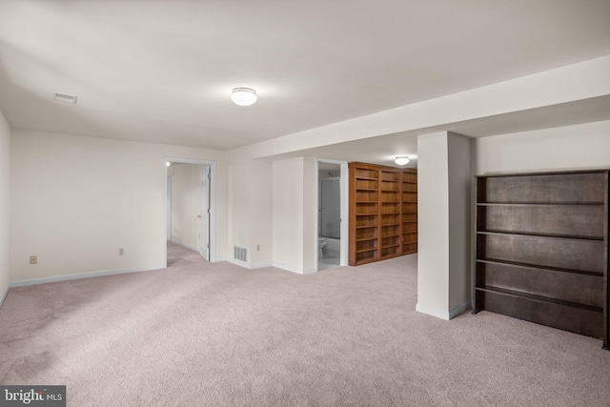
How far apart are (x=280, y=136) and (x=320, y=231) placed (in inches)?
170

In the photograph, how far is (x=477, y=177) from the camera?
3.68 m

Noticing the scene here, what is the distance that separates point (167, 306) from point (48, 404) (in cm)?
177

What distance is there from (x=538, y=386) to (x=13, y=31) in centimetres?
402

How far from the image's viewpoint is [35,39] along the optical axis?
2.05 m

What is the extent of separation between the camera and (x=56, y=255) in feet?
16.1

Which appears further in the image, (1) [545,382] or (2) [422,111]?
(2) [422,111]

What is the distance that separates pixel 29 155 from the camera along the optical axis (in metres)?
4.69

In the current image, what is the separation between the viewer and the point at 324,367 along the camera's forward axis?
2.43m

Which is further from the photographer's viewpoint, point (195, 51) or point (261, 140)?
point (261, 140)

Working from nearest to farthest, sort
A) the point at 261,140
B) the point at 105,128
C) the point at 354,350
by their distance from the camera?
1. the point at 354,350
2. the point at 105,128
3. the point at 261,140

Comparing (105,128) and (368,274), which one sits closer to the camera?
(105,128)

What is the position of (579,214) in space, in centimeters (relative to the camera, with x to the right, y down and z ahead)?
(269, 11, 318)

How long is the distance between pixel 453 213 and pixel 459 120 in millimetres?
1025

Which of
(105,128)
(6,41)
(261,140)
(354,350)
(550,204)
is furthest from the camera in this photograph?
(261,140)

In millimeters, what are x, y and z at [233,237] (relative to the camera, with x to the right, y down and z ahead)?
(-1412, 673, 6387)

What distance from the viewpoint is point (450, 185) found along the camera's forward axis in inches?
137

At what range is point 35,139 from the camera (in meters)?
4.72

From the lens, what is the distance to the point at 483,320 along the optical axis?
339cm

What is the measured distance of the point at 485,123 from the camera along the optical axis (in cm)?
313

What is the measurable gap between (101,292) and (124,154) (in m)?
2.32

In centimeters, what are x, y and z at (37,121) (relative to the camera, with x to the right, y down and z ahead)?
(-342, -105, 417)

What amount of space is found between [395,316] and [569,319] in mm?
1613
